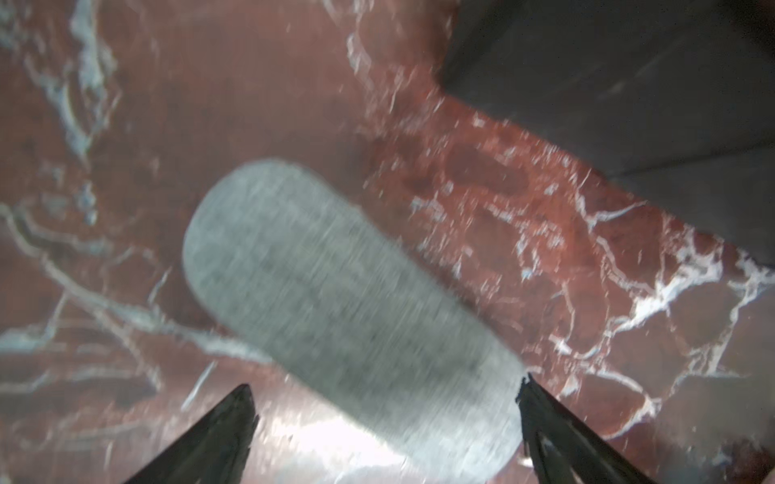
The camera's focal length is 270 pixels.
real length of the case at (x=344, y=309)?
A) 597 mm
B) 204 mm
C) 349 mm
B
